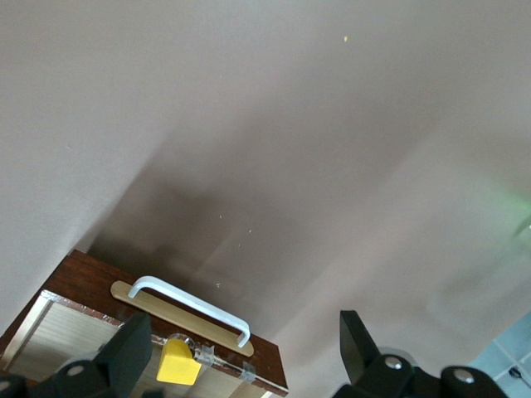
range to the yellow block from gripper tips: 303 mm.
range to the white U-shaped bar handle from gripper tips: 249 mm.
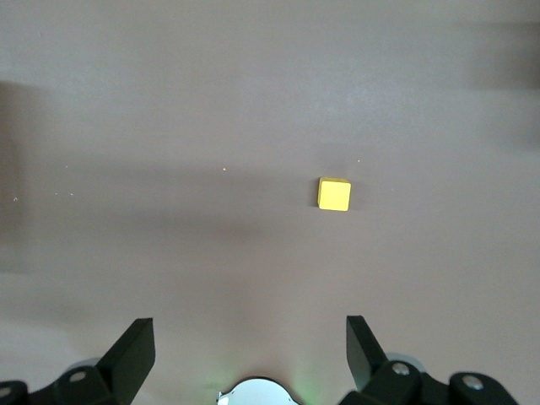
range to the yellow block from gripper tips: 417 mm.
